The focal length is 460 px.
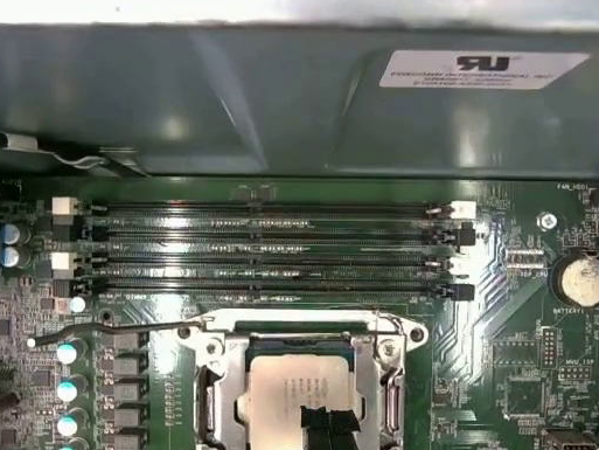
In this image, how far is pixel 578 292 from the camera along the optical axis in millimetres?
182

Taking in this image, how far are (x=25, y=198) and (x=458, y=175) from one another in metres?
0.177

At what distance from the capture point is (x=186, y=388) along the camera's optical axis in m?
0.187

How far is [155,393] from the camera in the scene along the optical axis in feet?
0.614

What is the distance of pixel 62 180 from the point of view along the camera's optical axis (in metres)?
0.190

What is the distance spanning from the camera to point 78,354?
0.183 meters

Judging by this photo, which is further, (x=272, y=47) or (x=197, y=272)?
(x=197, y=272)

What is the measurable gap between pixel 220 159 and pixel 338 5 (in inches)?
4.45

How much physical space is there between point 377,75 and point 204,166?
11.3 cm

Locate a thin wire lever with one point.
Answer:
(113, 327)

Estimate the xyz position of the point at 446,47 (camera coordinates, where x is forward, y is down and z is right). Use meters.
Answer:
(0.071, -0.027, 0.022)

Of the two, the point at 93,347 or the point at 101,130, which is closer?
the point at 101,130

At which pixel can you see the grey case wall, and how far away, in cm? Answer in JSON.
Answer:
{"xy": [278, 95], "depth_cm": 9.5}

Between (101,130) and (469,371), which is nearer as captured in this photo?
(101,130)

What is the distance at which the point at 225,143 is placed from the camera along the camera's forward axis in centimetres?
14.4

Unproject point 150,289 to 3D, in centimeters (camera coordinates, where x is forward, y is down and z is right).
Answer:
(18.8, 2.6, -6.1)

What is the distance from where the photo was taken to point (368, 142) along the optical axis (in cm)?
13.6

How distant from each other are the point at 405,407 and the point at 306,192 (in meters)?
0.098

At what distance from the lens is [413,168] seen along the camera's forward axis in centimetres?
18.1
